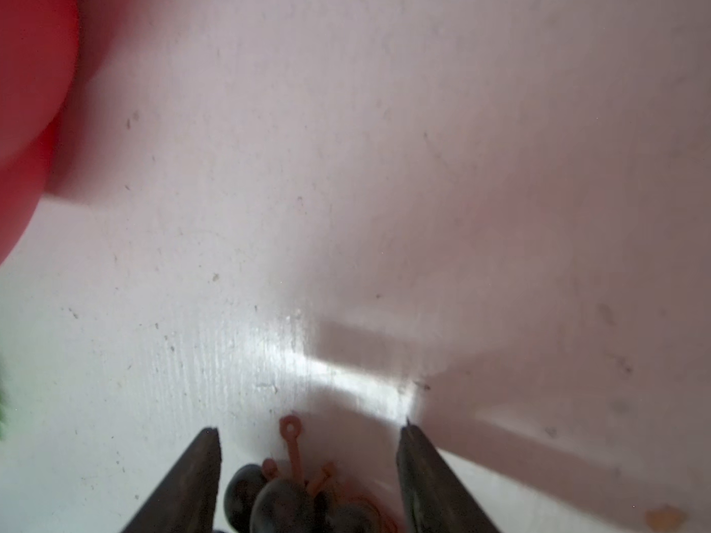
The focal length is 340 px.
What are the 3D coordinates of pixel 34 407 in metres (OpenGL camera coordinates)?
(-0.215, -0.088, -0.207)

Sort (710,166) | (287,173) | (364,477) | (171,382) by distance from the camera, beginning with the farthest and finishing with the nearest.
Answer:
(171,382) > (364,477) > (287,173) > (710,166)

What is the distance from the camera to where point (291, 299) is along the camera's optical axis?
0.111m

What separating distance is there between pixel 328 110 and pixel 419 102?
24mm

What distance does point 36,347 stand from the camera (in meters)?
0.185

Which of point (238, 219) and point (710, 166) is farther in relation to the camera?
point (238, 219)

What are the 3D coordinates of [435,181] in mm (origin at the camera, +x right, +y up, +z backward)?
(19, 20, -86)

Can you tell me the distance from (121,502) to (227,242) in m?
0.180

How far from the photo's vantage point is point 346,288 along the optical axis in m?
0.103

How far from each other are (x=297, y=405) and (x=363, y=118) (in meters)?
0.092

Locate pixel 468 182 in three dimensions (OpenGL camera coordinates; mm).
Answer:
(26, 19, -84)

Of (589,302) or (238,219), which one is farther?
(238,219)

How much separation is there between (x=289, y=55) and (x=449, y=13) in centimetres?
4.0

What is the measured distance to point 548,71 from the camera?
73 mm

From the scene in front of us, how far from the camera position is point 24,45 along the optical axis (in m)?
0.070

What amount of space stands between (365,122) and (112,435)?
199 mm

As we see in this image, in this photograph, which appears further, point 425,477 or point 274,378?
point 274,378

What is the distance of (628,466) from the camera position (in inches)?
3.57

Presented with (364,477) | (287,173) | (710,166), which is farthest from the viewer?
(364,477)

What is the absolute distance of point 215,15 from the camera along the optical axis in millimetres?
91

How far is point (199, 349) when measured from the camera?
0.132 m

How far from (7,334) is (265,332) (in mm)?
210

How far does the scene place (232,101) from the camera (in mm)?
97
